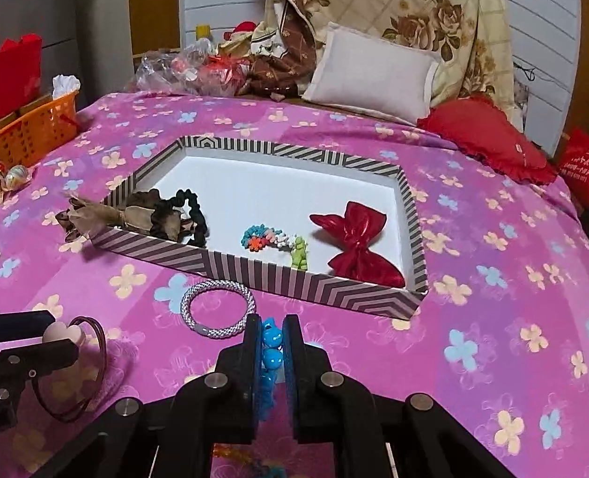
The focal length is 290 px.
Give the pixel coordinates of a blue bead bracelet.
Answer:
[268,356]

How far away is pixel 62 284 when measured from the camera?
0.717 ft

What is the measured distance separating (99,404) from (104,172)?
0.38 metres

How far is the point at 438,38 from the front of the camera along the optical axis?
2.498 ft

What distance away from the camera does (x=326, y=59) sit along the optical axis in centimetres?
87.5

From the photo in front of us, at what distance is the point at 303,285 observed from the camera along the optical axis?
8.80 inches

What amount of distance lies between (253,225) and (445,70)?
38.91 inches

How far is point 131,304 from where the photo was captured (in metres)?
0.22

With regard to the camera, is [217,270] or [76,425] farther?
[217,270]

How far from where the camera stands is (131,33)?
1.06 metres

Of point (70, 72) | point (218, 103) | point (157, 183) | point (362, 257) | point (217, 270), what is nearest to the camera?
point (217, 270)

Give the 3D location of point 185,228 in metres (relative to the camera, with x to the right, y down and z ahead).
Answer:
(-0.110, -0.011, 0.277)

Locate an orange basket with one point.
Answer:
[24, 132]

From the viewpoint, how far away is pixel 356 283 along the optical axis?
20.9cm

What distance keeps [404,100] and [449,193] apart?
52.9cm

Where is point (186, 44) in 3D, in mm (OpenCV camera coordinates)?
(-487, -944, 1085)

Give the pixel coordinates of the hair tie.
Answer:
(69,333)

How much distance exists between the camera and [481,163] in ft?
1.85

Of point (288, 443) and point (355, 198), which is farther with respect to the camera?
point (355, 198)

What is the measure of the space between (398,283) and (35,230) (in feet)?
1.46
